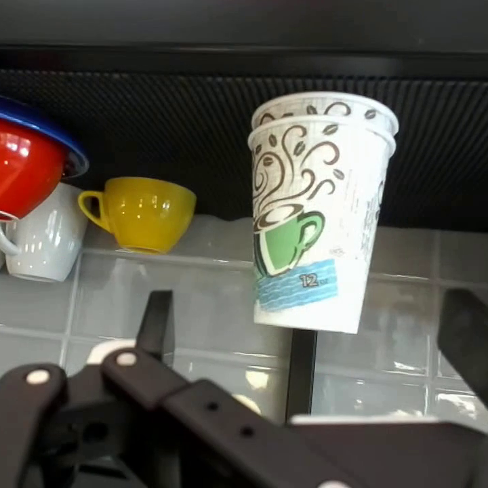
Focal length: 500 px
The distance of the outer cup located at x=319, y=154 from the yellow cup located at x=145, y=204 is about 238 mm.
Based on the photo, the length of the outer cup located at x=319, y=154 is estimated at 114 mm.
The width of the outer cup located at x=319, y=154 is 69 mm.
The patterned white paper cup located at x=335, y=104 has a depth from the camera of 264 mm.
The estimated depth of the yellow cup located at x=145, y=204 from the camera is 469 mm.
